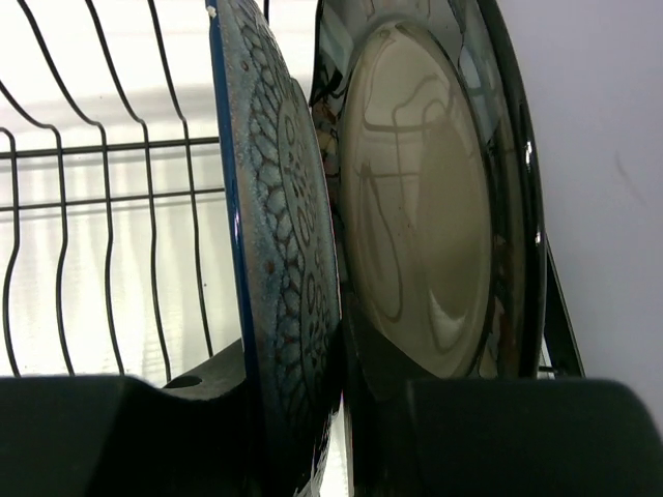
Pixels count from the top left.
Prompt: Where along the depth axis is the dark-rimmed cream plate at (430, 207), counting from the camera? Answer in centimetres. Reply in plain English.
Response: The estimated depth of the dark-rimmed cream plate at (430, 207) from the camera is 14.8 centimetres.

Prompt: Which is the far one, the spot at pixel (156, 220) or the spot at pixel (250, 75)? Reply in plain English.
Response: Ranking the spot at pixel (156, 220) and the spot at pixel (250, 75) by depth, the farther comes out as the spot at pixel (156, 220).

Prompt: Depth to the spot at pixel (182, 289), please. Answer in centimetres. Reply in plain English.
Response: The depth of the spot at pixel (182, 289) is 27.9 centimetres.

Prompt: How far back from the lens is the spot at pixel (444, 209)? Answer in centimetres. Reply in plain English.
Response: Along the camera's viewing axis, the spot at pixel (444, 209) is 13.9 centimetres out.

